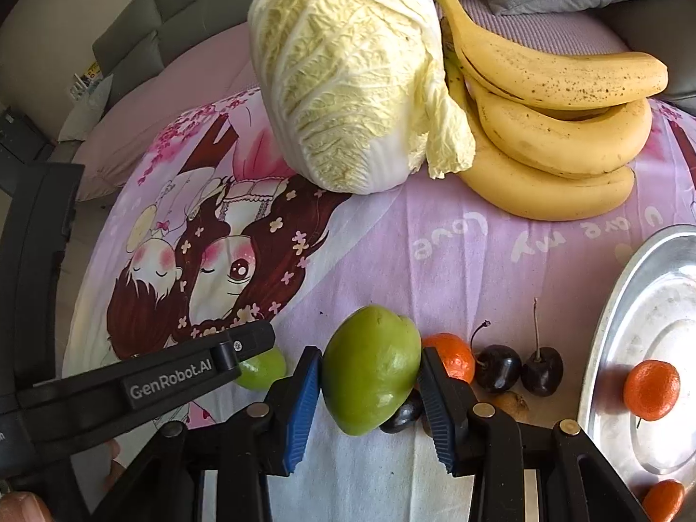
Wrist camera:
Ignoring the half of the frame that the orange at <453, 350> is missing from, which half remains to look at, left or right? right
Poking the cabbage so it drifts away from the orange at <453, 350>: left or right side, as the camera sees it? right
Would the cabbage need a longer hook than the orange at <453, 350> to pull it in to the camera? no
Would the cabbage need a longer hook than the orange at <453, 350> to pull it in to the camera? no
